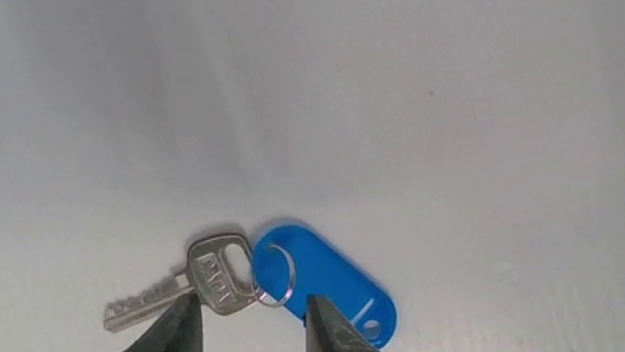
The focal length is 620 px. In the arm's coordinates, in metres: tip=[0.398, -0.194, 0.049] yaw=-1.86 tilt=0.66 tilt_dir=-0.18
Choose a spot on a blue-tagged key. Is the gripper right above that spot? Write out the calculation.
Blue-tagged key: at (299, 267)
Where the gripper would land: (263, 268)
Offset right in the image ≈ 0.010 m
Offset up in the image ≈ 0.000 m
Image right, in the arm's axes = (cos(yaw), sin(yaw)) = (cos(-1.86), sin(-1.86)) = (-0.285, -0.958)
Image up, in the arm's axes = (-sin(yaw), cos(yaw)) = (0.958, -0.285)
Move = offset right · image right + offset up · image up = 0.010 · (-0.285, -0.958) + 0.000 · (0.958, -0.285) = (-0.003, -0.010) m
Goal = tip + move = (0.398, -0.194) + (-0.003, -0.010) = (0.395, -0.204) m
Distance to move = √((-0.003)² + (-0.010)²) = 0.010 m
Lined up (within 0.02 m)? 0.010 < 0.02, so yes
